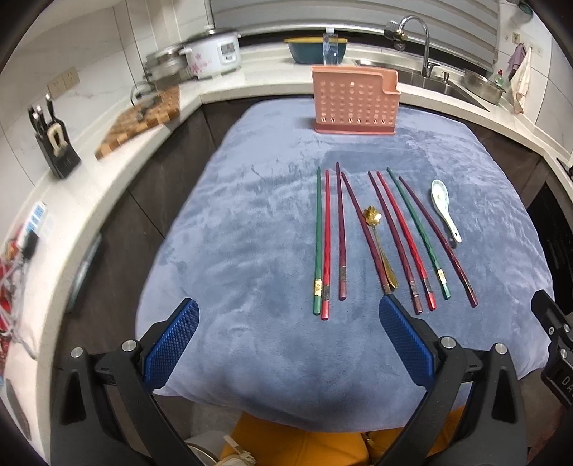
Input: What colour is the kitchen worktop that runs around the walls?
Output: The worktop is white.
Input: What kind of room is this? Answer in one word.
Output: Kitchen
Input: Tell me how far it is between the pink perforated utensil holder near <355, 102> and the white ceramic spoon near <444, 208>. (in centimeters) Return JSON.
Output: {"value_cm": 26.5}
Input: What distance is the pink perforated utensil holder near <355, 102> from the camera at? (in centimeters) Return JSON.
Output: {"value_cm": 37.3}
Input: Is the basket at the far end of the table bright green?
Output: No, it's a peachy orange.
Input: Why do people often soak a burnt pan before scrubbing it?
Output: Soaking loosens the stuck-on food so it comes off more easily.
Input: Depth to the gold flower spoon near <373, 216>, please. (in centimeters) Return JSON.
Output: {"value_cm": 28.1}
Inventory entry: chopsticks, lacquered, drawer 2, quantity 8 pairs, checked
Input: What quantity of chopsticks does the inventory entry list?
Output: The entry lists 8 pairs of chopsticks.
